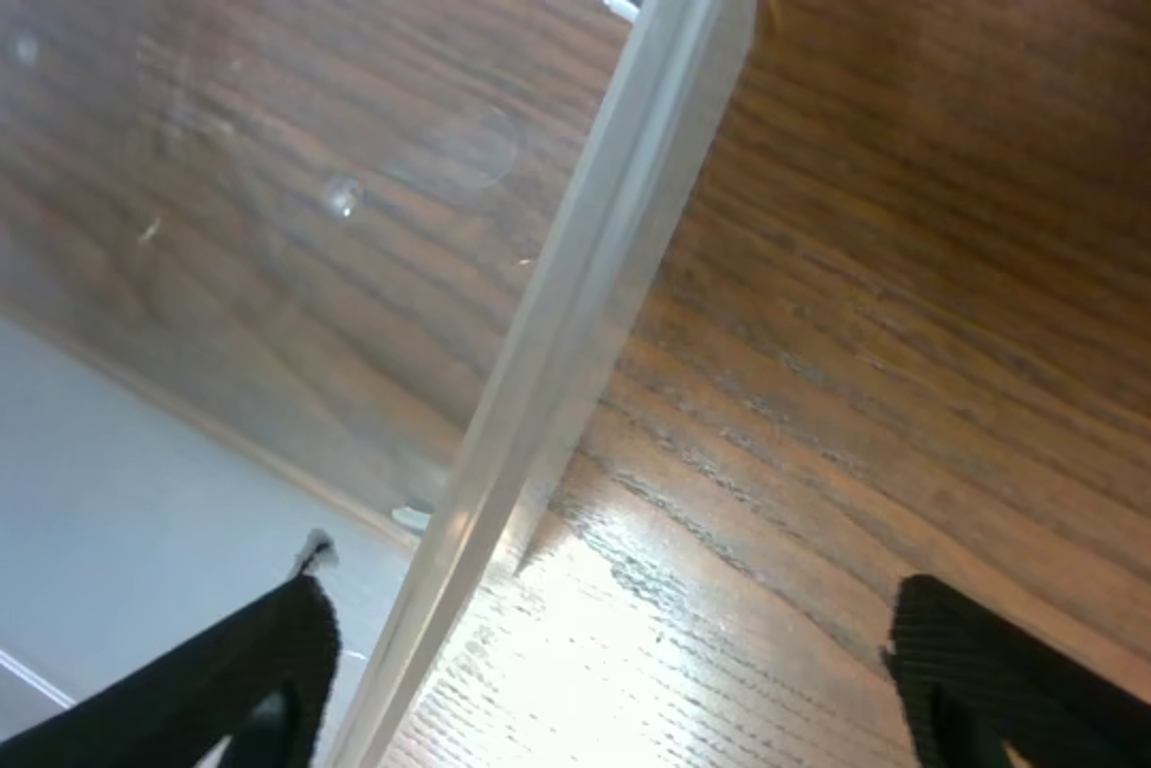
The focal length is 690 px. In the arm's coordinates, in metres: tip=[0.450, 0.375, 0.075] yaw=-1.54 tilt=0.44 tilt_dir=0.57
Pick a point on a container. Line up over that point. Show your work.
Container: at (307, 212)
Where the gripper would land: (685, 504)
Offset right in the picture ≈ -0.106 m
Offset up in the picture ≈ 0.077 m
Picture right, in the arm's axes = (cos(yaw), sin(yaw)) = (cos(-1.54), sin(-1.54)) = (0.031, -1.000)
Picture up, in the arm's axes = (-sin(yaw), cos(yaw)) = (1.000, 0.031)
Move = offset right · picture right + offset up · picture up = -0.106 · (0.031, -1.000) + 0.077 · (1.000, 0.031) = (0.074, 0.108) m
New position = tip + move = (0.450, 0.375) + (0.074, 0.108) = (0.524, 0.483) m
Distance to move = √(0.074² + 0.108²) = 0.131 m
Already lined up (within 0.02 m)? 0.131 ≥ 0.02, so no
